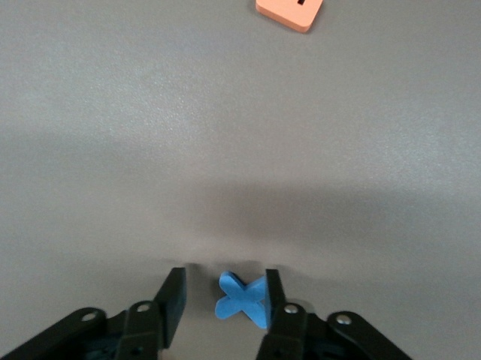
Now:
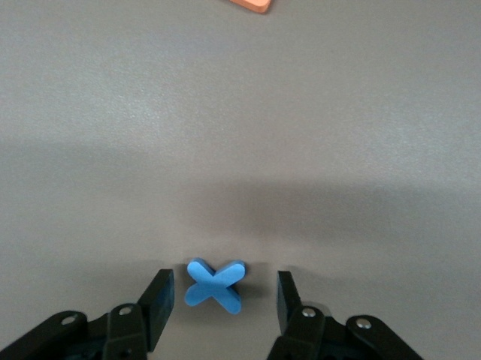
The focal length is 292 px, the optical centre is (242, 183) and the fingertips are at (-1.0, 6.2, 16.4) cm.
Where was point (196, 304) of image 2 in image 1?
[226, 317]
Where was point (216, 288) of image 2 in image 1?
[246, 303]
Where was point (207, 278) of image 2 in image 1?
[238, 292]
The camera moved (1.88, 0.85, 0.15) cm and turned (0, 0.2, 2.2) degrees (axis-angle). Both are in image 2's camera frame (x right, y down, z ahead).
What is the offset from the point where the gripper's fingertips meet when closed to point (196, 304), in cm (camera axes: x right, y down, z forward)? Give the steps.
In image 1: (226, 317)
Lens distortion: small
Corrected for the turn = (226, 317) rotated by (0, -0.2, -2.2) degrees = (230, 318)
Shift in x = 230 - 196 = 34 px
Pixels from centre = 230 - 242 = -12 px
Depth = (focal length * move right - pixels from centre * move ahead) / shift = (292 * 1.88 - (-12) * 0.15) / 34 = (548.96 - (-1.8)) / 34 = 550.76 / 34 = 16.2 cm
Right of the camera = (x - centre x) * depth / focal length = (196 - 242) * 16.2 / 292 = -2.6 cm
Down from the camera = (y - centre y) * depth / focal length = (304 - 183) * 16.2 / 292 = 6.7 cm
Offset = (right, down, depth) - fingertips = (-2.6, 6.7, 16.2) - (-1.0, 6.2, 16.4) = (-1.6, 0.5, -0.2) cm
Between the fingers? yes
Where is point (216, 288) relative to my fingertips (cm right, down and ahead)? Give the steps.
In image 1: (246, 303)
Lens distortion: small
Corrected for the turn = (246, 303) rotated by (0, -0.2, -2.2) degrees = (250, 303)
Shift in x = 250 - 216 = 34 px
Pixels from centre = 250 - 242 = 8 px
Depth = (focal length * move right - pixels from centre * move ahead) / shift = (292 * 1.88 - 8 * 0.15) / 34 = (548.96 - 1.2) / 34 = 547.76 / 34 = 16.1 cm
Right of the camera = (x - centre x) * depth / focal length = (216 - 242) * 16.1 / 292 = -1.4 cm
Down from the camera = (y - centre y) * depth / focal length = (288 - 183) * 16.1 / 292 = 5.8 cm
Offset = (right, down, depth) - fingertips = (-1.4, 5.8, 16.1) - (-1.0, 6.2, 16.4) = (-0.4, -0.4, -0.3) cm
Between the fingers? yes
